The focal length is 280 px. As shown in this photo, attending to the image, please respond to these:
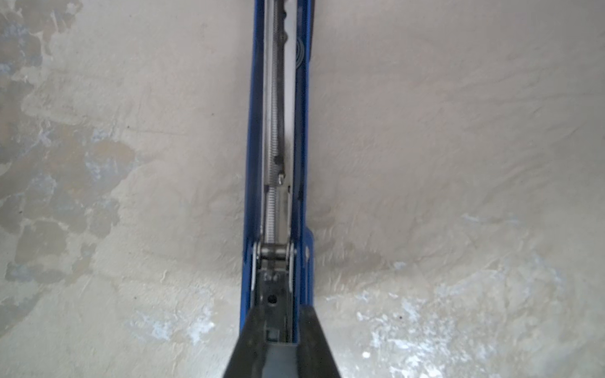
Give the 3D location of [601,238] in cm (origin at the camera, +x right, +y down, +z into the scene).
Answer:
(12.9, 1.9, 13.6)

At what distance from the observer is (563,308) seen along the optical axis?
0.137 meters

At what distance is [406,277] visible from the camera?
0.137 m

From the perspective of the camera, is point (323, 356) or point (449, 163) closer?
point (323, 356)

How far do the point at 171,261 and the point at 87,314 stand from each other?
5.1cm

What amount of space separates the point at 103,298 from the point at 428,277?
0.157 meters

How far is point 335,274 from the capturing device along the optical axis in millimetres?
137

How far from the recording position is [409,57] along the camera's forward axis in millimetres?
134

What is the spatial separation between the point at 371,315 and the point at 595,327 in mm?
94

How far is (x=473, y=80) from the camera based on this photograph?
0.441 ft

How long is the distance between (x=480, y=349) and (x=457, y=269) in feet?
0.110

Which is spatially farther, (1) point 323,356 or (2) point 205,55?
(2) point 205,55

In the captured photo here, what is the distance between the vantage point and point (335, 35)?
13.4 cm

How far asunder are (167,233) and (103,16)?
0.112 metres

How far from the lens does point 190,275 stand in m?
0.138

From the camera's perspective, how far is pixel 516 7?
0.438 ft

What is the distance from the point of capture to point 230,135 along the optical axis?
5.34 inches

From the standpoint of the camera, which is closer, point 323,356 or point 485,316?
point 323,356

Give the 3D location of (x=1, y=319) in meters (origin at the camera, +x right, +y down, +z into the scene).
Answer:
(-0.156, 0.063, 0.139)

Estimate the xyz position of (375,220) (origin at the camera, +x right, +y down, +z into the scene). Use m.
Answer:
(0.033, 0.013, 0.136)

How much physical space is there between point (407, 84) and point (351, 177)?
0.159 feet
